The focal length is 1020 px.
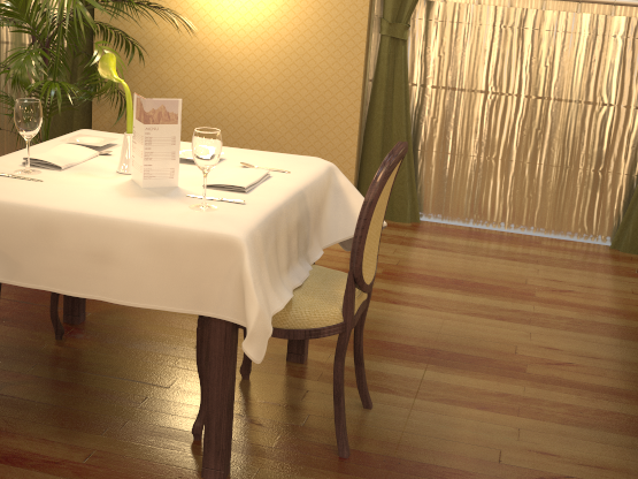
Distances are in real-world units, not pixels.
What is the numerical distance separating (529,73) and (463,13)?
0.49 m

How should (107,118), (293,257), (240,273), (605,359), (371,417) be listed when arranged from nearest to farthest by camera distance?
(240,273)
(293,257)
(371,417)
(605,359)
(107,118)

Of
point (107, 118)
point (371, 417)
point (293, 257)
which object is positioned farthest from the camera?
point (107, 118)

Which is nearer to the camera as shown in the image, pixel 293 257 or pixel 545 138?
pixel 293 257

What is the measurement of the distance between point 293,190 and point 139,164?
0.49 m

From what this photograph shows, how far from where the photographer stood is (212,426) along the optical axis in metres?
2.91

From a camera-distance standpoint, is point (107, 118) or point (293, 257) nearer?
point (293, 257)

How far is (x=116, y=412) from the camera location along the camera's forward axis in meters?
3.31

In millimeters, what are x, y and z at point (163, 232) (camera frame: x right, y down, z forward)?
(-419, -20, 2743)

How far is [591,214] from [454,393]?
8.01 ft

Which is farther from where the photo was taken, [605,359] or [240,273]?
[605,359]

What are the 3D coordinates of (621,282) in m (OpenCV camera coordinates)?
(1.49, 0.21, 5.09)

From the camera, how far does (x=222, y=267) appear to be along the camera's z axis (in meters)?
2.74

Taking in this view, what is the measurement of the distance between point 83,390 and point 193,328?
0.70m

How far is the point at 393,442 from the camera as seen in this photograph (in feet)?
10.7

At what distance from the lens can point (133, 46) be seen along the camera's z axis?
226 inches

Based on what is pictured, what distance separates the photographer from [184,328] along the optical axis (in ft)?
13.3

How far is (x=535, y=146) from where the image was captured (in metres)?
5.75

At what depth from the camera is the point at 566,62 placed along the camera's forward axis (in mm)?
5593

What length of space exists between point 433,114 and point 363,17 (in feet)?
2.27

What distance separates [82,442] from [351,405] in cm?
92

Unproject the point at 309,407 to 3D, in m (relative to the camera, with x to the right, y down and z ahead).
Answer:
(-0.03, 0.56, 3.47)

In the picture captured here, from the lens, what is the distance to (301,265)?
10.7 feet
